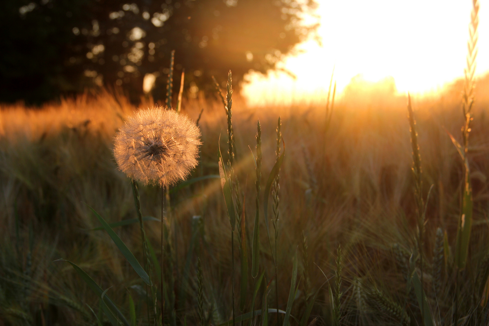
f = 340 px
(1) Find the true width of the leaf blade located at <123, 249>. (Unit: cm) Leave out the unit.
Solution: 0.6
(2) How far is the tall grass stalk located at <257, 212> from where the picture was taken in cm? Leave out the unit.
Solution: 26.7
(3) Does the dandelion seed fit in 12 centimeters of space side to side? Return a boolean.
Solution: true
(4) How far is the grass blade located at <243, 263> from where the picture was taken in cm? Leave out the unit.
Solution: 28.4
